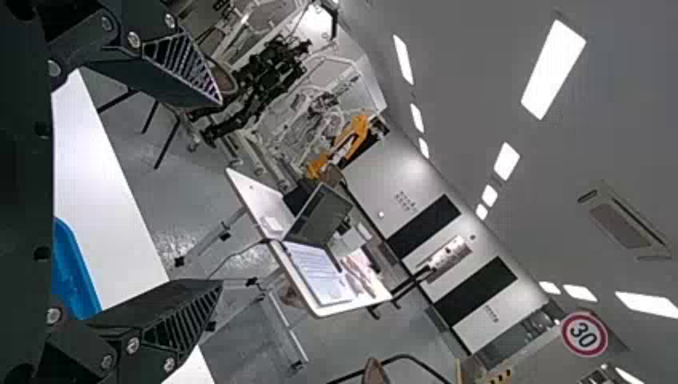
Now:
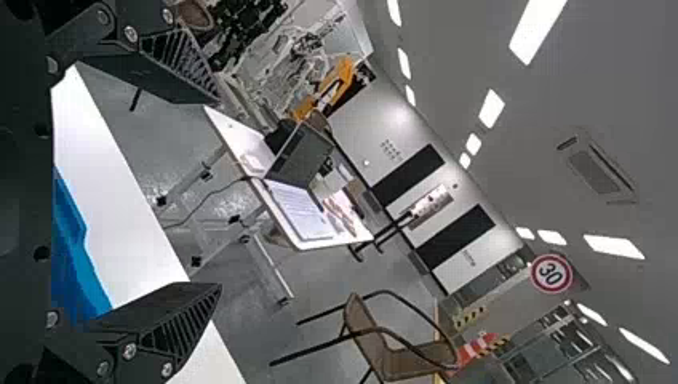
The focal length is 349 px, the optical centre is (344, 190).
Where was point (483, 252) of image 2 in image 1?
[506, 307]
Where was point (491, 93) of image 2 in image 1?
[506, 146]
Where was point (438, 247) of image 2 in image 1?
[458, 301]
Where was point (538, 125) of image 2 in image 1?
[555, 177]
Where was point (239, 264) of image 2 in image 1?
[253, 326]
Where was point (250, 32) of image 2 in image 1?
[270, 93]
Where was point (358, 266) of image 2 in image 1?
[375, 324]
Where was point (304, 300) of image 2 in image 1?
[319, 363]
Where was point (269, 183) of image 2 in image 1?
[288, 245]
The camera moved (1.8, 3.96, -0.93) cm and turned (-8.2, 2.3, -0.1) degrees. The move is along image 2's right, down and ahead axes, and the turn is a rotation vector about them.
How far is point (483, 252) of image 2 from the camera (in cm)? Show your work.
Same point in image 1: (506, 307)
Lens distortion: small
With the camera's turn undone = (506, 307) rotated by (8.2, -2.3, 0.1) degrees = (484, 252)
Parallax in x = 484 - 483 = 1 px, too small to triangulate
Depth by eye ≈ 863.8 cm
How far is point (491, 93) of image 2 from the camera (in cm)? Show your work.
Same point in image 1: (506, 146)
Lens distortion: small
With the camera's turn undone = (506, 146) rotated by (8.2, -2.3, 0.1) degrees = (494, 96)
Parallax in x = 494 - 491 = 3 px, too small to triangulate
Depth by eye ≈ 458.6 cm
